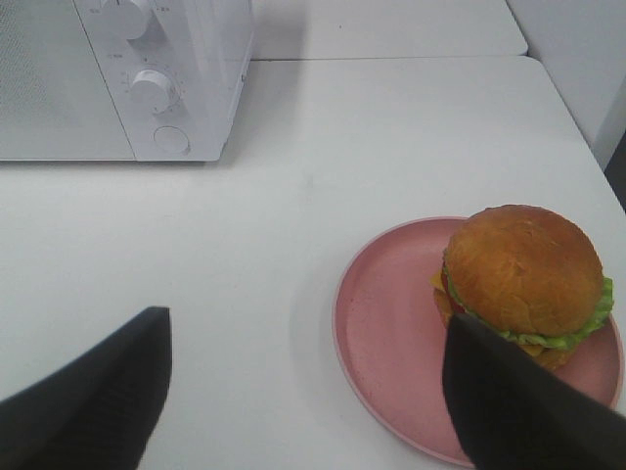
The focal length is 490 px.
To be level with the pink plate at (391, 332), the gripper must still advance 228 millimetres.
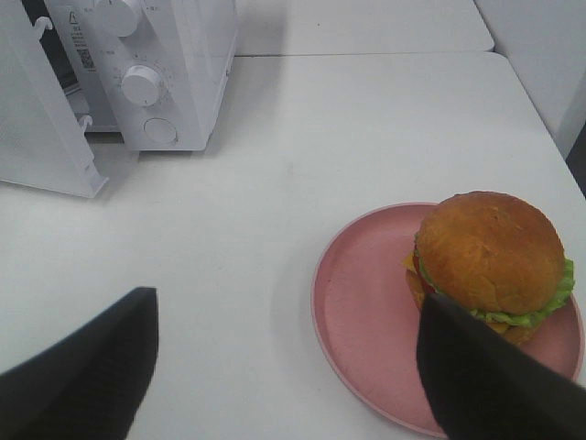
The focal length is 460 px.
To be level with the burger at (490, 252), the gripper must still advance 170 millimetres.
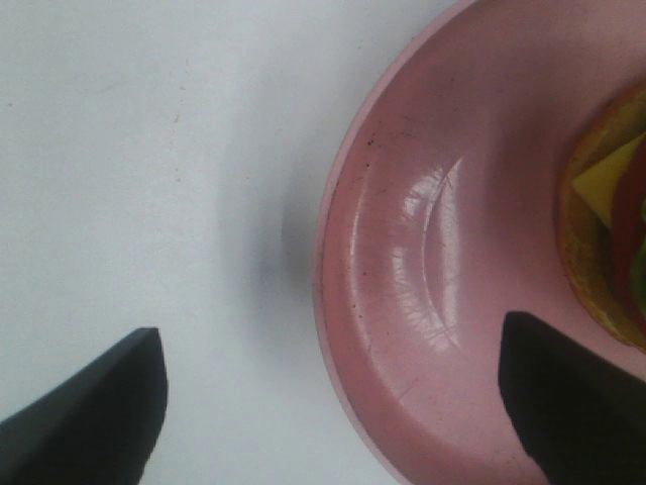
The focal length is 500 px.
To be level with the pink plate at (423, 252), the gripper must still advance 67 millimetres.
